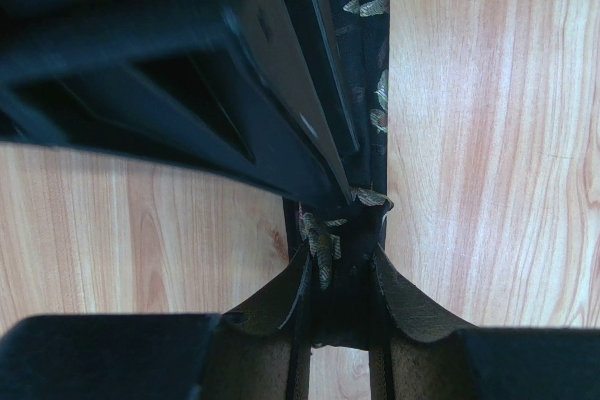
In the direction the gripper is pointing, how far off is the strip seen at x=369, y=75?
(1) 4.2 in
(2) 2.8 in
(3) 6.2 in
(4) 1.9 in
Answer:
4
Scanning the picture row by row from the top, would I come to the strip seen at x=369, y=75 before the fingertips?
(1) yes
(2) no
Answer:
1
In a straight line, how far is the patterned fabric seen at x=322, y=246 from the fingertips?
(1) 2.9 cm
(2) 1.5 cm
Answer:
2
